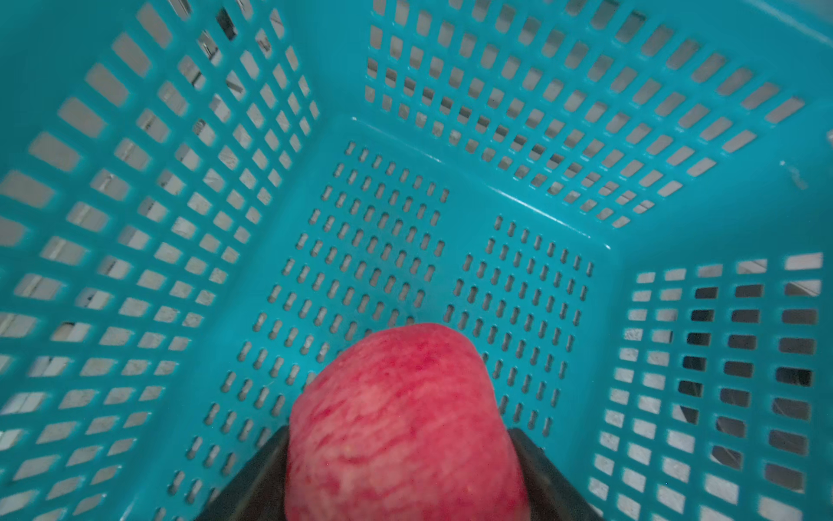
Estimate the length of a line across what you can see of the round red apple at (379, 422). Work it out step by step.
Real size ≈ 5.7 cm
Opposite edges: (289, 422), (502, 422)
Apparent size = 502 − 289 = 213 px
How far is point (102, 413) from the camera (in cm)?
10.6
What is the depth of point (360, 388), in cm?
7.3
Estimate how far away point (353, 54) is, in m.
0.144
